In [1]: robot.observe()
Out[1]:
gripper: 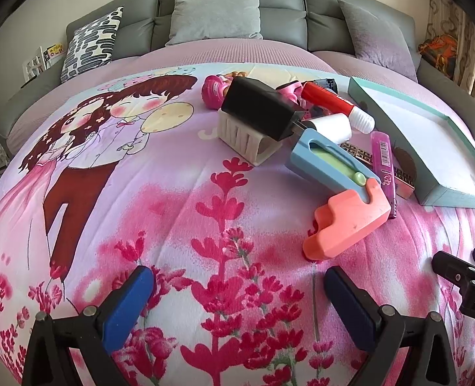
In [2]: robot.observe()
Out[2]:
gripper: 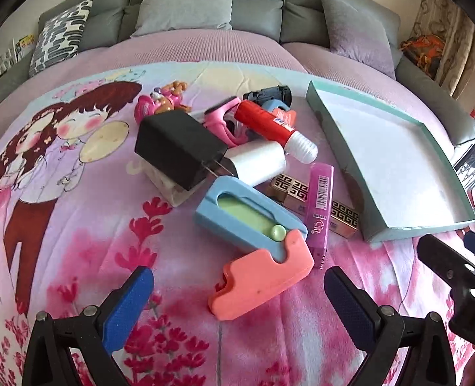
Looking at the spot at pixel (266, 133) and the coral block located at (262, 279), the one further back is the spot at pixel (266, 133).
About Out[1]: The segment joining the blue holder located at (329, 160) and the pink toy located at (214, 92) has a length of 14.7cm.
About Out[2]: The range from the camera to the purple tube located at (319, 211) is 13.3cm.
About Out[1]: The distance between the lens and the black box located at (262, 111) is 12.9cm.
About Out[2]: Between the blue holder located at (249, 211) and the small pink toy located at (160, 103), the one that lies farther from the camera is the small pink toy.
